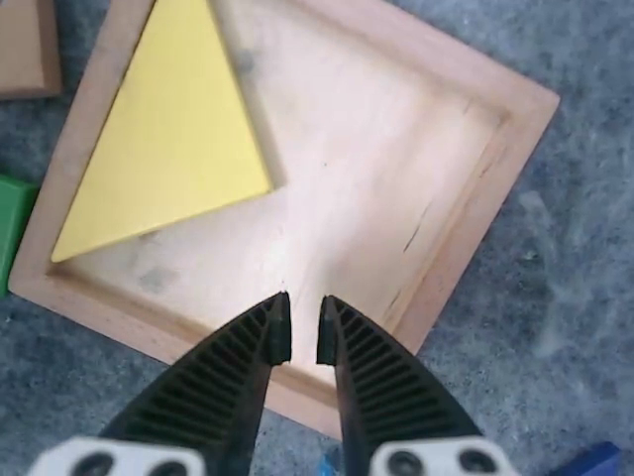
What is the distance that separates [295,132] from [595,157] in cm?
9.1

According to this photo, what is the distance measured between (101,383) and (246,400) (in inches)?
3.58

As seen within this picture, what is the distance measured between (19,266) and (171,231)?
0.046 m

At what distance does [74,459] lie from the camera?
0.225 ft

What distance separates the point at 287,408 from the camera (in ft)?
0.471

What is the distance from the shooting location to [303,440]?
15.6 centimetres

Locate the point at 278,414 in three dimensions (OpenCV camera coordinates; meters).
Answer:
(-0.017, 0.060, 0.154)

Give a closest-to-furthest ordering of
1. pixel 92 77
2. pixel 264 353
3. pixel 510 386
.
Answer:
pixel 264 353, pixel 92 77, pixel 510 386

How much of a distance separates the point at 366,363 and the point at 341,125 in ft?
0.235

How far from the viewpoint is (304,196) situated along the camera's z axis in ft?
0.453

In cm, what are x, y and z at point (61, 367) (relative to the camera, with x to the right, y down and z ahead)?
(-8.9, 4.3, 15.1)

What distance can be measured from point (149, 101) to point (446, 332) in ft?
0.378

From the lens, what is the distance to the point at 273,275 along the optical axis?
0.468 ft

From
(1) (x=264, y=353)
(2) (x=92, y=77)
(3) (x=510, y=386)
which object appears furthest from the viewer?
(3) (x=510, y=386)

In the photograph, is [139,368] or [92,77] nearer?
[92,77]

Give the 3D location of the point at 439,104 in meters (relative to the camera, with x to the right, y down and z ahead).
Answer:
(0.033, -0.040, 0.133)

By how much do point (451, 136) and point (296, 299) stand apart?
0.070 meters

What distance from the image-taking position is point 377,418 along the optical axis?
81 millimetres

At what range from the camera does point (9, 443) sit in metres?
0.156

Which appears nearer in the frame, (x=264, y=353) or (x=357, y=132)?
(x=264, y=353)

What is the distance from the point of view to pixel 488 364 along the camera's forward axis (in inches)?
5.87

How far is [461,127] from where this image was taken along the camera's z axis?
0.134 metres
